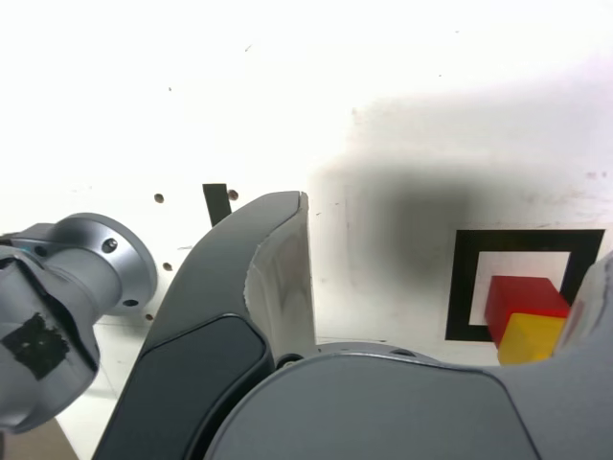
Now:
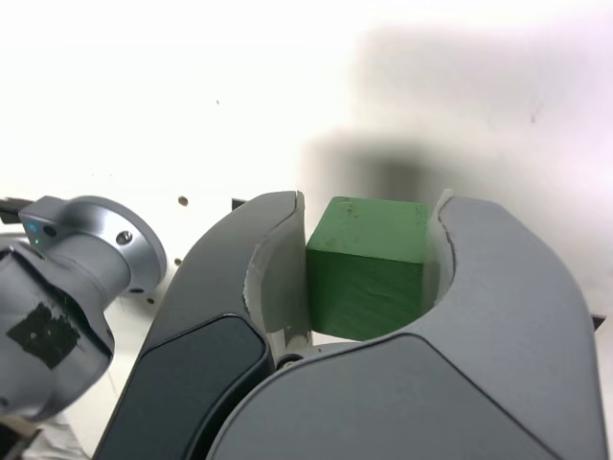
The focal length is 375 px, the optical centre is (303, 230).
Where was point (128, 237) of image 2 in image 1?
[113, 244]
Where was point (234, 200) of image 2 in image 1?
[204, 185]
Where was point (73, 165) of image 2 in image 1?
[58, 186]
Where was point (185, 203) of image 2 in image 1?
[161, 200]
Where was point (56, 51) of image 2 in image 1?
[31, 77]
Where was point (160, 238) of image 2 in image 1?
[147, 245]
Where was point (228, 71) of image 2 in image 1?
[177, 59]
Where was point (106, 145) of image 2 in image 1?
[85, 158]
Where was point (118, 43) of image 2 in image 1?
[80, 57]
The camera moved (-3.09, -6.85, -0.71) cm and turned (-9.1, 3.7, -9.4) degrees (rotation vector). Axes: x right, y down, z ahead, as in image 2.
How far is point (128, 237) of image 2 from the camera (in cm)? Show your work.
Same point in image 1: (113, 244)
Lens distortion: small
With the camera's turn undone = (113, 244) rotated by (9.1, -3.7, 9.4) degrees = (84, 149)
Disparity in y = 149 - 237 = -88 px
Pixels from centre = 149 - 230 = -81 px
Depth = (focal length * move down - pixels from centre * move ahead) / disparity = (375 * (-6.85) - (-81) * (-0.71)) / (-88) = (-2568.75 - 57.51) / (-88) = -2626.26 / (-88) = 29.8 cm
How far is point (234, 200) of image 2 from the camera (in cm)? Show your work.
Same point in image 1: (204, 185)
Lens distortion: small
With the camera's turn undone = (204, 185) rotated by (9.1, -3.7, 9.4) degrees = (188, 103)
Disparity in y = 103 - 200 = -97 px
Pixels from centre = 103 - 230 = -127 px
Depth = (focal length * move down - pixels from centre * move ahead) / disparity = (375 * (-6.85) - (-127) * (-0.71)) / (-97) = (-2568.75 - 90.17) / (-97) = -2658.92 / (-97) = 27.4 cm
